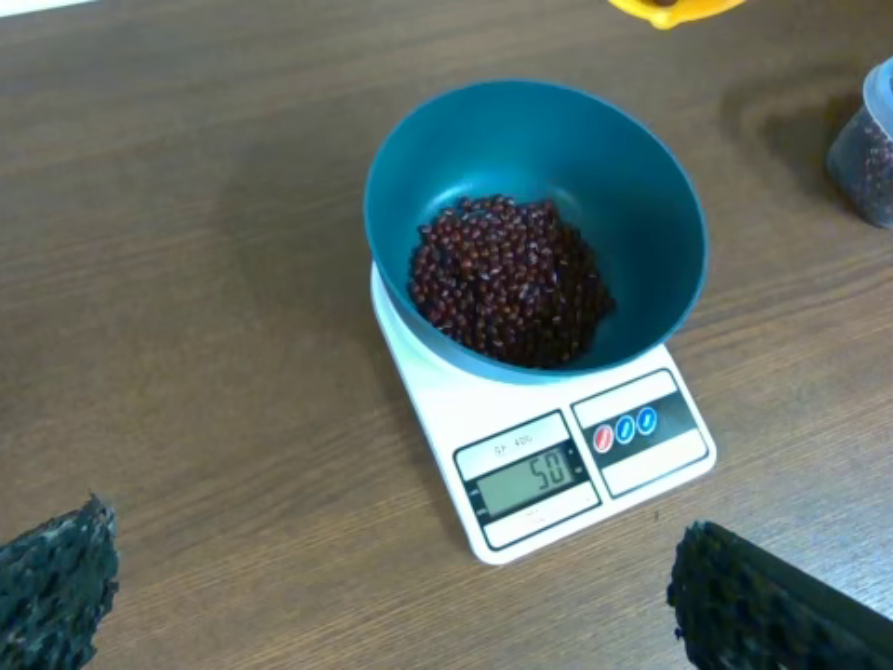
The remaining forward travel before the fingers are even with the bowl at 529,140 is 30 centimetres.
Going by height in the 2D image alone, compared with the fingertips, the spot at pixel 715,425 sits higher.
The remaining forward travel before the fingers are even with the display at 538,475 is 19 centimetres.
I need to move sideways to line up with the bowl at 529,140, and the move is 7 centimetres to the right.
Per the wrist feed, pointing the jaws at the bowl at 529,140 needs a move up.
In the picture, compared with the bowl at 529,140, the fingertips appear lower.
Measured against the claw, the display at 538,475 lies right.
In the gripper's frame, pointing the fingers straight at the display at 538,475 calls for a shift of 7 centimetres to the right and 14 centimetres down.
